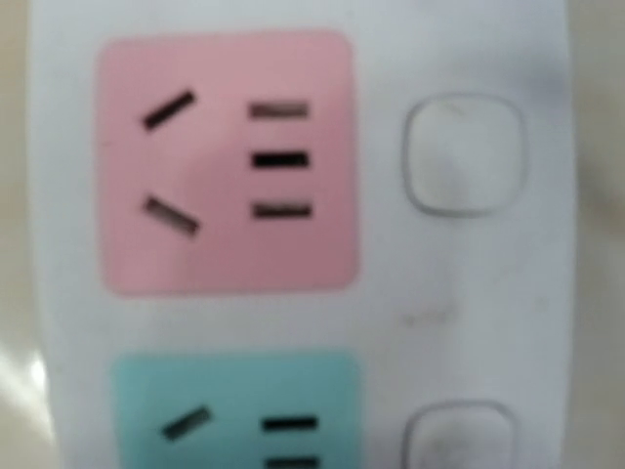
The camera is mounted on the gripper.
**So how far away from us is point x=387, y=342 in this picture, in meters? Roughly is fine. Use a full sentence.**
From where the picture was taken, point x=387, y=342 is about 0.08 meters away.

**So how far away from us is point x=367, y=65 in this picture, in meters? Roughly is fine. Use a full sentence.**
From where the picture was taken, point x=367, y=65 is about 0.08 meters away.

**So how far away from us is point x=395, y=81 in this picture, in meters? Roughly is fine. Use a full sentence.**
From where the picture was taken, point x=395, y=81 is about 0.08 meters away.

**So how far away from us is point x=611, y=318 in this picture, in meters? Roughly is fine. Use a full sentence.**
From where the picture was taken, point x=611, y=318 is about 0.09 meters away.

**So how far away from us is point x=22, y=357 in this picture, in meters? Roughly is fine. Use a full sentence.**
From where the picture was taken, point x=22, y=357 is about 0.09 meters away.

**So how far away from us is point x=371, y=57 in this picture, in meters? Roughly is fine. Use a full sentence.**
From where the picture was taken, point x=371, y=57 is about 0.08 meters away.

